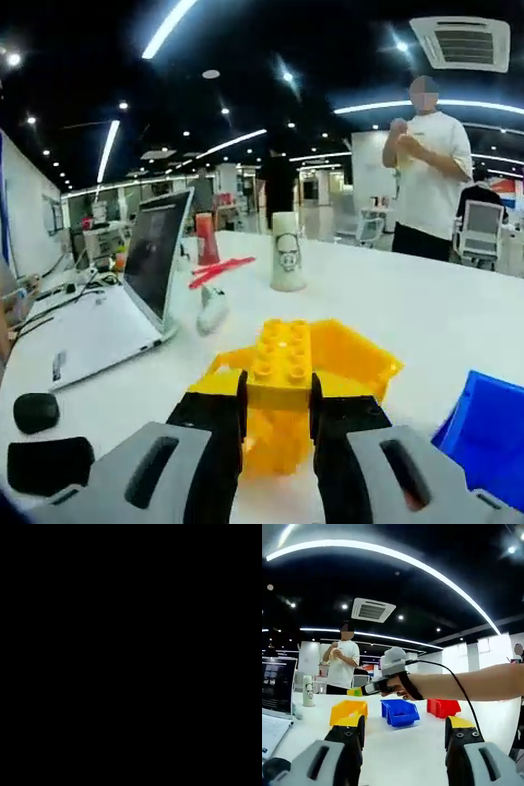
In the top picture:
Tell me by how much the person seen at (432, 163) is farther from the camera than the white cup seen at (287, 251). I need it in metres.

Approximately 0.218 m

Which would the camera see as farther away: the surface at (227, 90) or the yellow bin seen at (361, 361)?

The surface at (227, 90)

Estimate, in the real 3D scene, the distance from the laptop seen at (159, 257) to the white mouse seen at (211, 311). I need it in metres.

Approximately 0.139 m

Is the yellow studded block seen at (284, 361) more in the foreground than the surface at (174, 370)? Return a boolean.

True

